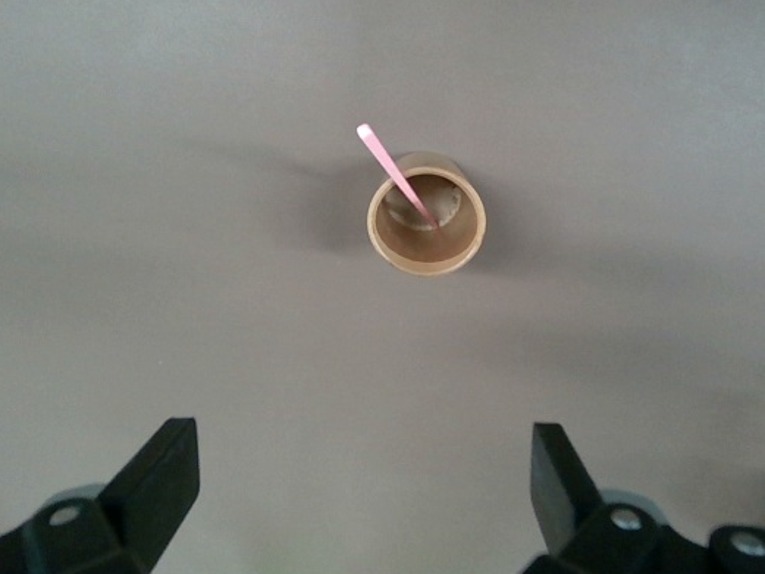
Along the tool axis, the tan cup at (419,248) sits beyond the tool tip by 30.4cm.
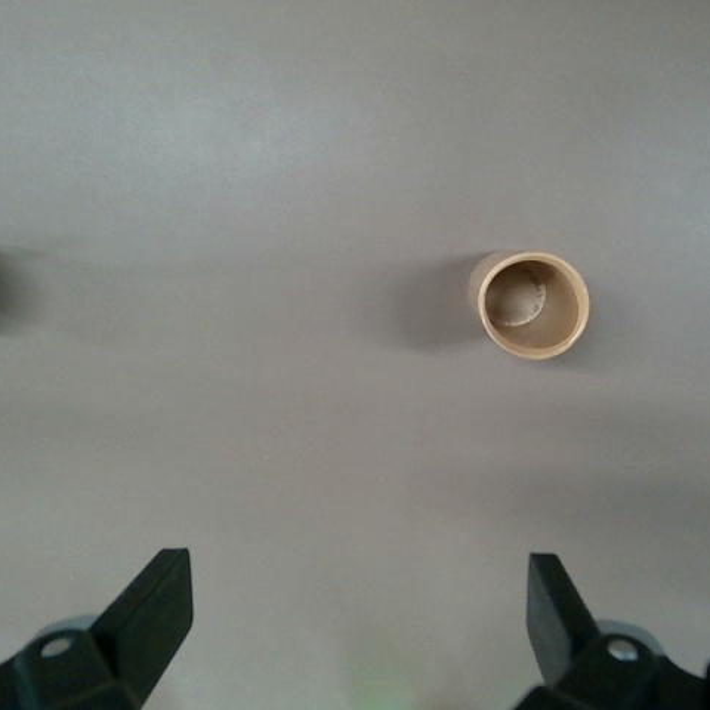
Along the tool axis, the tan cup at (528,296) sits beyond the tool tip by 38.7cm.
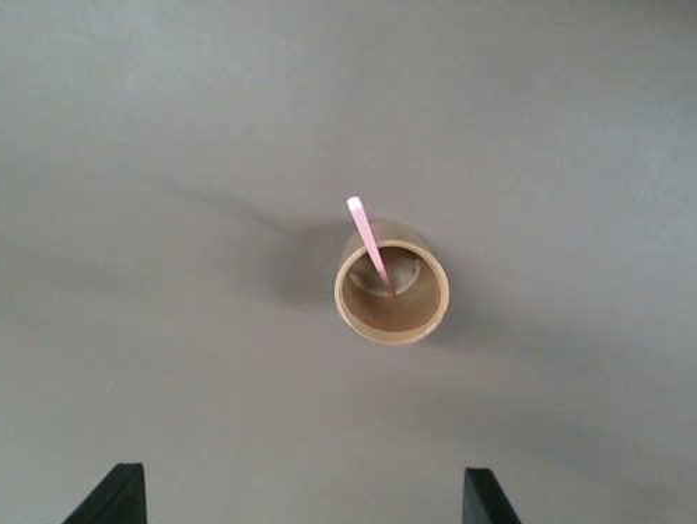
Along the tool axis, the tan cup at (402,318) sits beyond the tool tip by 28.2cm.
